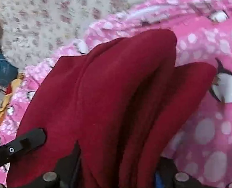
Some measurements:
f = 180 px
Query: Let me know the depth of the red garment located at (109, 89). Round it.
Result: approximately 0.10 m
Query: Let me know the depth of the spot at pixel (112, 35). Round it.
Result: approximately 0.35 m
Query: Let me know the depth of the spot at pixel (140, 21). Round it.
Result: approximately 0.29 m
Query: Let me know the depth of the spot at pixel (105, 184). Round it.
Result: approximately 0.08 m
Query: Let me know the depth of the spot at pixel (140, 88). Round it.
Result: approximately 0.10 m
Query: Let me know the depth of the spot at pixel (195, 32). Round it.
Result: approximately 0.23 m
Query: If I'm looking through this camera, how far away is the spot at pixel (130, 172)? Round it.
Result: approximately 0.09 m
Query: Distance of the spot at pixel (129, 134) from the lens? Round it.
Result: approximately 0.09 m
